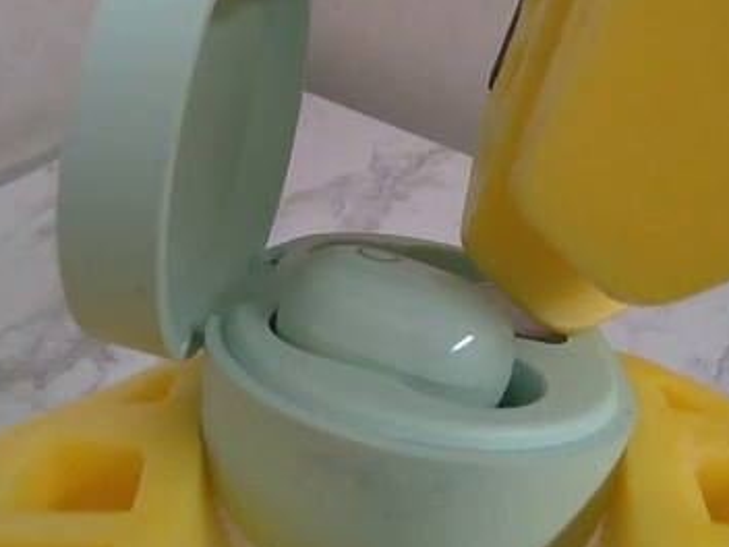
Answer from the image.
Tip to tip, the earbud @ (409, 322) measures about 2 centimetres.
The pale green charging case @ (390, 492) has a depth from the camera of 6 centimetres.
